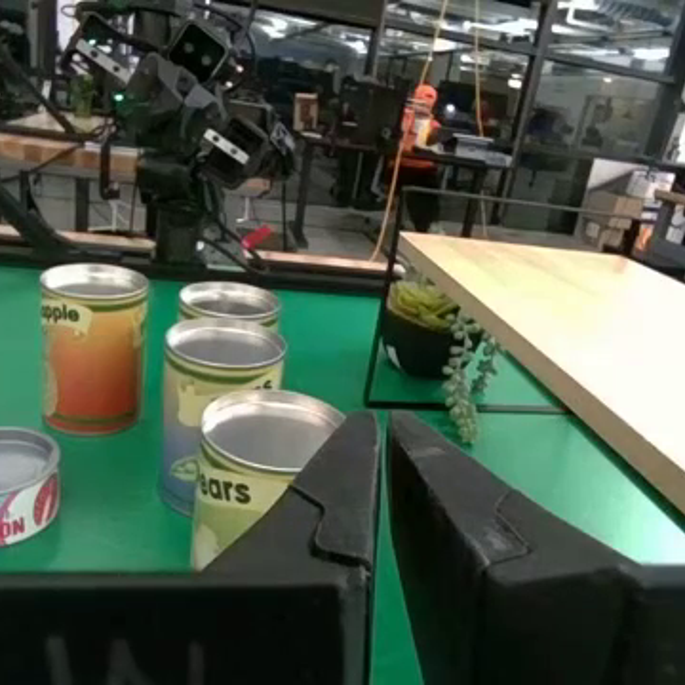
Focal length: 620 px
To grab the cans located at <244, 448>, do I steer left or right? left
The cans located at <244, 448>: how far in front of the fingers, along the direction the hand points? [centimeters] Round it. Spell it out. fourteen centimetres
